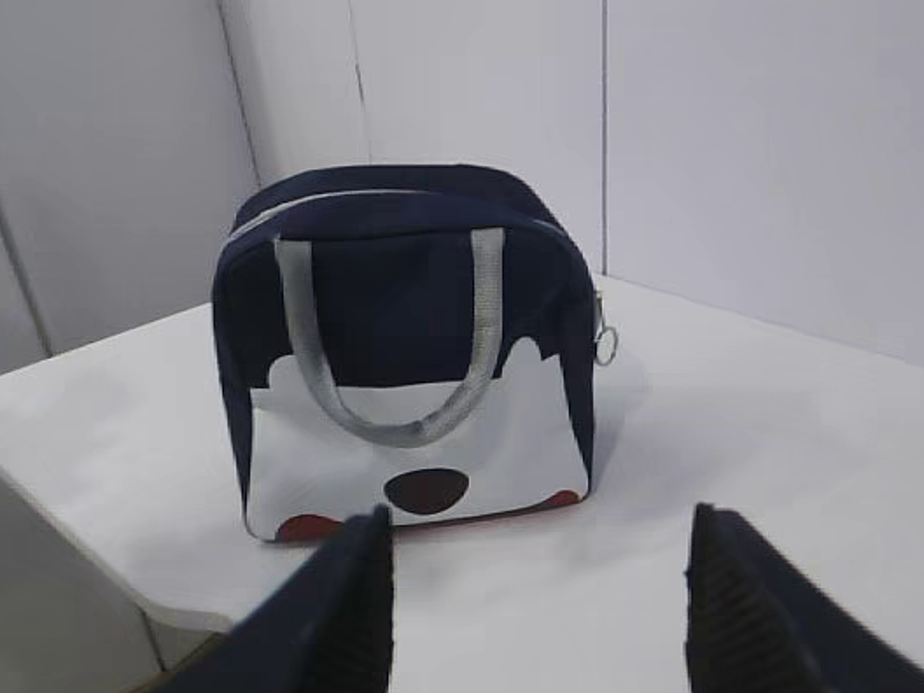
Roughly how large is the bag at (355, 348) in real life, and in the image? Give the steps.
Physical size ≈ 24.0 cm
Endpoints: (220, 366), (595, 318)
Apparent size = √((595 - 220)² + (366 - 318)²) = 378 px
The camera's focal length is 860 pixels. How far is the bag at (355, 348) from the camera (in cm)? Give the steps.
Distance from the camera = focal length × physical size / apparent size = 860 × 24.0 / 378 = 54.6 cm
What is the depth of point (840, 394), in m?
0.725
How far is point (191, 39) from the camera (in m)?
1.247
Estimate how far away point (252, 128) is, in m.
1.396
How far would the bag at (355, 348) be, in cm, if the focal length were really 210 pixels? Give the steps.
Distance from the camera = focal length × physical size / apparent size = 210 × 24.0 / 378 = 13.3 cm
